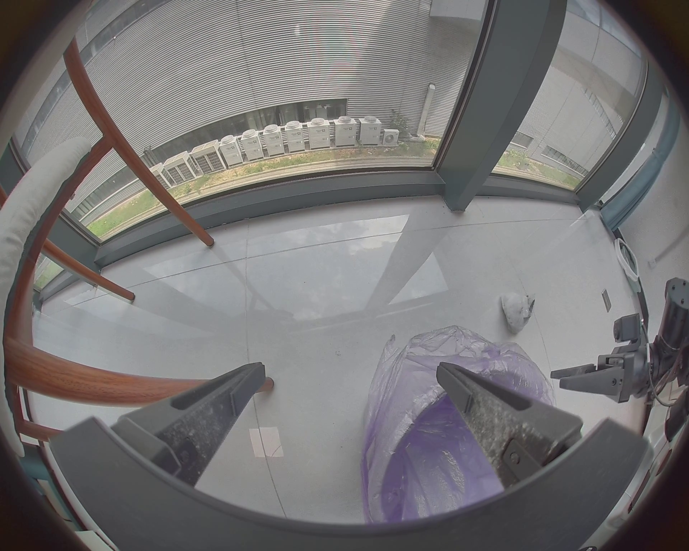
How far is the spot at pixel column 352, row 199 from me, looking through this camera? 53.3 cm
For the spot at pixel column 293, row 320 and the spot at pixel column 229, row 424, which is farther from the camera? the spot at pixel column 293, row 320
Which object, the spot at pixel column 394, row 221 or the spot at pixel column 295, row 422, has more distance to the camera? the spot at pixel column 394, row 221
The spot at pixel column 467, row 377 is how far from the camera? 7.0 cm
